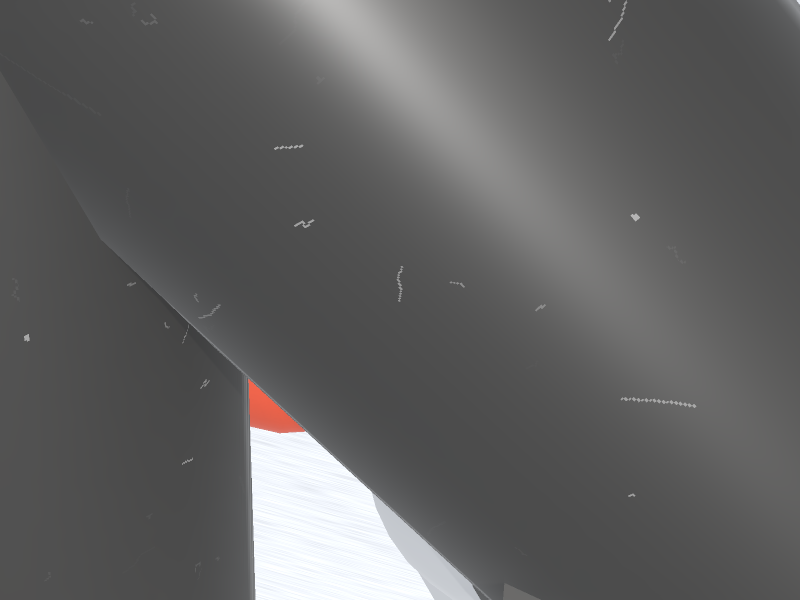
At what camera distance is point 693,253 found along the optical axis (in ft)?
0.75

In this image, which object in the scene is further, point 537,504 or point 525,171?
point 537,504

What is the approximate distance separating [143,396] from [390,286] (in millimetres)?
40

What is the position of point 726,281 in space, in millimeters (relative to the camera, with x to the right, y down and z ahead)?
(33, -2, 230)

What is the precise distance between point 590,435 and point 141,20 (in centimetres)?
6.6

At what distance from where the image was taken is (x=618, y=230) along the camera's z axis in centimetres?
22.3

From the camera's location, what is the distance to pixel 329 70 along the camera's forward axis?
0.681ft

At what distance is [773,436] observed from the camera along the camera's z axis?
0.24m

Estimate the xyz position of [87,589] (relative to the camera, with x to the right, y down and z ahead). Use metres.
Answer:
(-0.036, 0.033, 0.259)

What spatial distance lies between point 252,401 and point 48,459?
1.133 feet

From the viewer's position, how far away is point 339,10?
20.5 centimetres

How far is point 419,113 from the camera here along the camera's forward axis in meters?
0.21

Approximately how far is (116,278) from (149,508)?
3.5cm

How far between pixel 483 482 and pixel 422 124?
46mm

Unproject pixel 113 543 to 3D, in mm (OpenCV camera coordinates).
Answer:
(-33, 28, 258)

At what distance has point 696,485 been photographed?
0.785ft

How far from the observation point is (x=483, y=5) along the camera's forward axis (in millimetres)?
210

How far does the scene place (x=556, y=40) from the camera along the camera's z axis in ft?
0.71

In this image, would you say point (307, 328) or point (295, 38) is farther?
point (307, 328)

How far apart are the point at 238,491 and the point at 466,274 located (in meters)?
0.07
